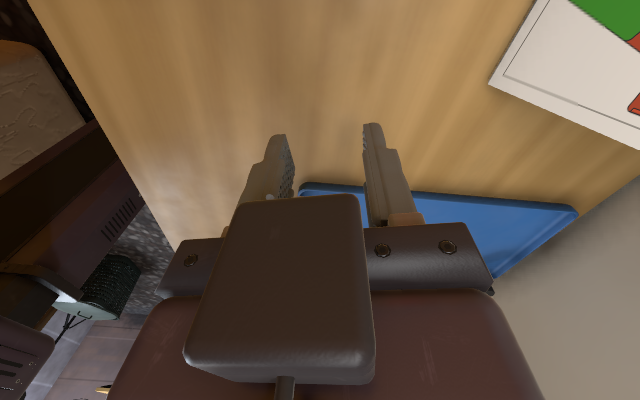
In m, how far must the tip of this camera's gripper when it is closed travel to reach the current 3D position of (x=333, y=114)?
0.075

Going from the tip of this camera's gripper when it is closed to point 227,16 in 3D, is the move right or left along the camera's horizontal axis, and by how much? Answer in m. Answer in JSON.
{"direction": "left", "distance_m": 0.070}

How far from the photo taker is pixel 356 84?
0.644 feet

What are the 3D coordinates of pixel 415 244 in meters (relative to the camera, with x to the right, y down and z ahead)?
(0.028, 0.013, 0.068)

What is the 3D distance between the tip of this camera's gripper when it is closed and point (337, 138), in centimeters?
8.4

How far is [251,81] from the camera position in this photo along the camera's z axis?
0.198m

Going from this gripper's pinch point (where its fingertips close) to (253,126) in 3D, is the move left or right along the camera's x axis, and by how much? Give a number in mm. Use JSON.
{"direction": "left", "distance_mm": 68}

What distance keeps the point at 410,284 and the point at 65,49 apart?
0.959 ft

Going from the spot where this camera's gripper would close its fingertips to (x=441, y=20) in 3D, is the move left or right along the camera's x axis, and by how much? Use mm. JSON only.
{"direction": "right", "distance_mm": 80}

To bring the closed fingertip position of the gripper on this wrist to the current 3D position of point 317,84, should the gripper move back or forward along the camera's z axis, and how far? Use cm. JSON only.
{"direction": "forward", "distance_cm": 4.3}

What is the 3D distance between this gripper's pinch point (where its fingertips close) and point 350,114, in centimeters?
7.8

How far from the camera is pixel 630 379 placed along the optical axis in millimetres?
241

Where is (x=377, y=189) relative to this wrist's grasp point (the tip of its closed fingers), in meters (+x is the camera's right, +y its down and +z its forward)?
(0.020, 0.030, -0.054)

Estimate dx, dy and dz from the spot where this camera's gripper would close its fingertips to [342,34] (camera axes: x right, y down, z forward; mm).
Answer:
(12, -86, 18)

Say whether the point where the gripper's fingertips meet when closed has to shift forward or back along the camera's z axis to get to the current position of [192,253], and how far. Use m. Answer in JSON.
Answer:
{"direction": "back", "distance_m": 0.076}

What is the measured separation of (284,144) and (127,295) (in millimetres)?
2771

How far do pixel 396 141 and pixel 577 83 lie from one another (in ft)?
0.398

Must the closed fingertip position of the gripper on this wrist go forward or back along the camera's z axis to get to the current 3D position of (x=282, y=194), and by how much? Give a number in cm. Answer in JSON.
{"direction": "back", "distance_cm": 2.6}

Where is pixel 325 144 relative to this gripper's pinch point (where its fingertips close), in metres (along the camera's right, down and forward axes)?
(0.001, -0.022, 0.083)

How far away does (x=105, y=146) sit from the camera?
1.897 feet
